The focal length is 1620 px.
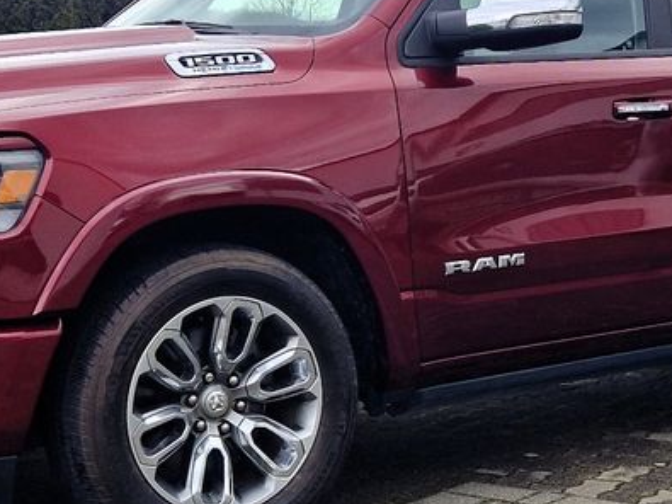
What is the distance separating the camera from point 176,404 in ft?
14.4

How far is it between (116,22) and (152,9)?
0.52 ft

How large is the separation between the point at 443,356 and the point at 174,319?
3.18ft

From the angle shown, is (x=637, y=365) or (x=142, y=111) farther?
(x=637, y=365)

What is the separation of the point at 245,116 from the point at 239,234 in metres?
0.35

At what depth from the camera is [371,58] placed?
4.77 m

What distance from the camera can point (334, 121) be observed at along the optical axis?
182 inches

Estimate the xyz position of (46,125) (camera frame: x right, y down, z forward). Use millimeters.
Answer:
(-731, -322, 4145)

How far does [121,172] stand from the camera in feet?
13.9

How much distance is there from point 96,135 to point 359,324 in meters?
1.07

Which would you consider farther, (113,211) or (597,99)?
(597,99)

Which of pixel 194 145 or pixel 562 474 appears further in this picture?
pixel 562 474

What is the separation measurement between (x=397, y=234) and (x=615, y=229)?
85cm

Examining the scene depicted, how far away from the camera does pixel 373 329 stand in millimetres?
4809

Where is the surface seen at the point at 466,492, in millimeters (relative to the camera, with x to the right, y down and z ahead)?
(423, 776, 5213)

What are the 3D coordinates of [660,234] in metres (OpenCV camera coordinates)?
(1.08, -0.06, 5.31)

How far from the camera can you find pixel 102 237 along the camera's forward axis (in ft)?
13.7

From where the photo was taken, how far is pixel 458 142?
15.9ft

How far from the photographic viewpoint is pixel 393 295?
187 inches

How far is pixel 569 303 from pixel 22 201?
1861 millimetres

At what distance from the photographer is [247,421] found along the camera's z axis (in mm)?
4499
